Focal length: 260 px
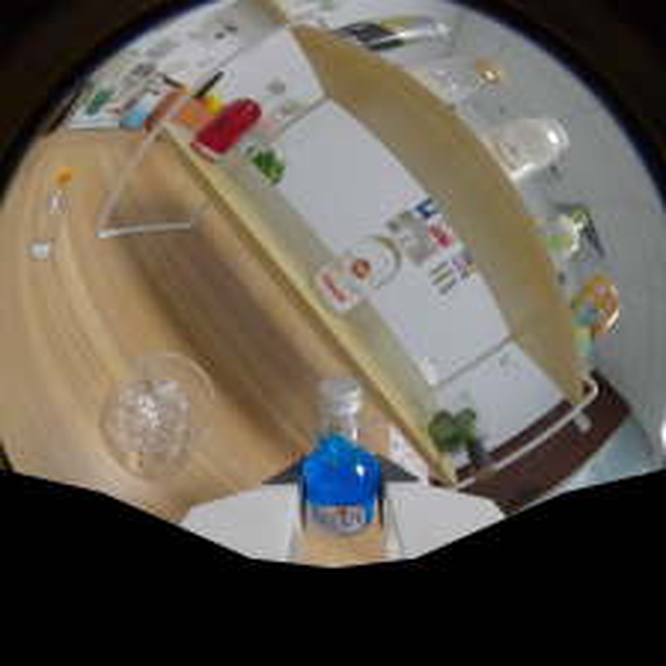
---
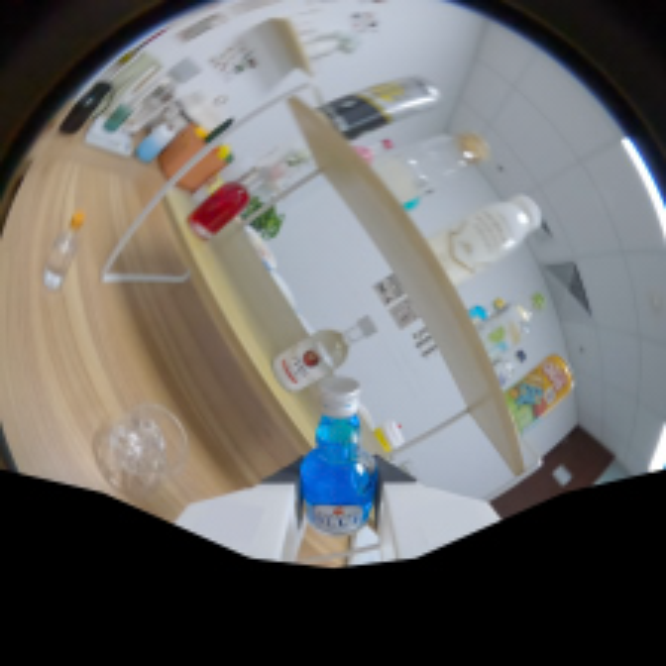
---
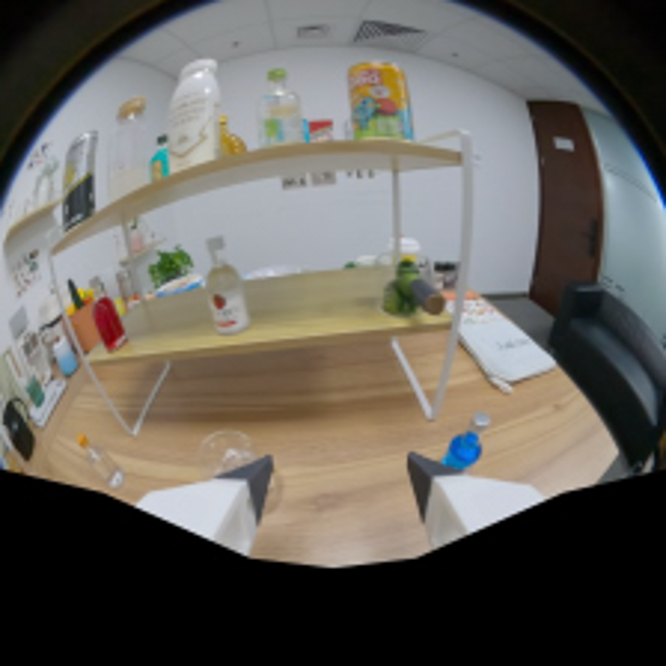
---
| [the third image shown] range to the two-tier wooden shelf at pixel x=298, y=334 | 24.8 cm. |
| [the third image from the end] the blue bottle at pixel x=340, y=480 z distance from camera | 9.3 cm. |
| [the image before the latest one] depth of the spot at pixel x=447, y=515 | 6.2 cm. |
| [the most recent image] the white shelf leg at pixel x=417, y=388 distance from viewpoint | 38.6 cm. |
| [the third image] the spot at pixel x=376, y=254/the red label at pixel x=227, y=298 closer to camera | The red label at pixel x=227, y=298. |
